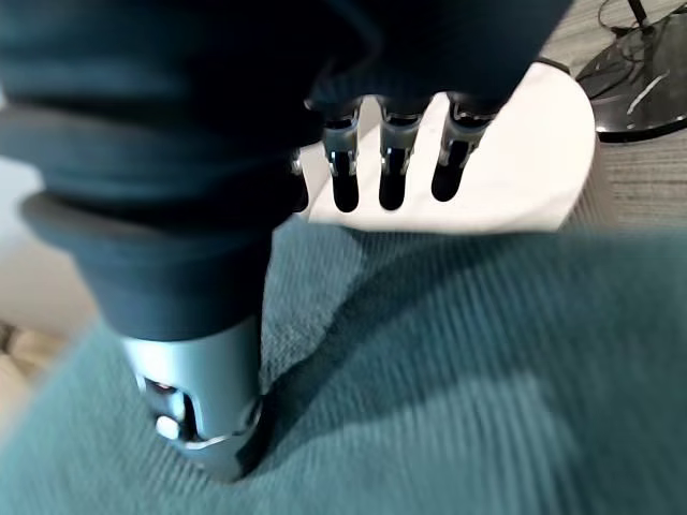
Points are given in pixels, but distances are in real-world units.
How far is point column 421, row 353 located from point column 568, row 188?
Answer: about 43.6 cm
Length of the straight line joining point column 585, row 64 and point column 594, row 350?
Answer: about 112.0 cm
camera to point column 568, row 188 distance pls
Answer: about 40.6 cm
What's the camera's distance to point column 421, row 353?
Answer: about 8.2 cm
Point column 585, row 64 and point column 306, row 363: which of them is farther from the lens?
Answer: point column 585, row 64
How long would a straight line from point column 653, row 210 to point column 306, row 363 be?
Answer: about 74.3 cm
